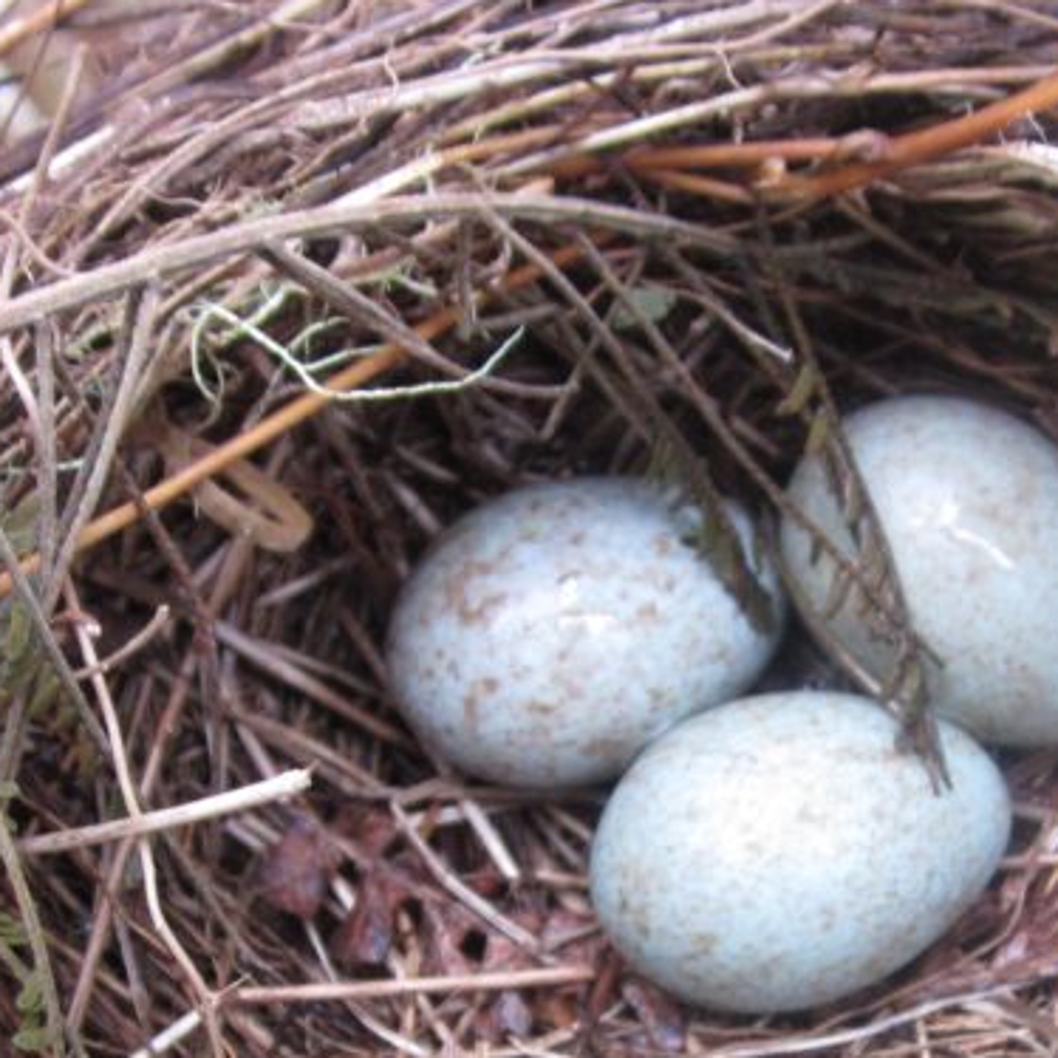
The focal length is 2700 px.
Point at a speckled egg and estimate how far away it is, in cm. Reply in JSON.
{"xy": [790, 850], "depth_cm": 20.0}
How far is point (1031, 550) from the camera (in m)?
0.205
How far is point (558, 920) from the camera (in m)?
0.218
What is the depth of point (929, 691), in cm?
21.2
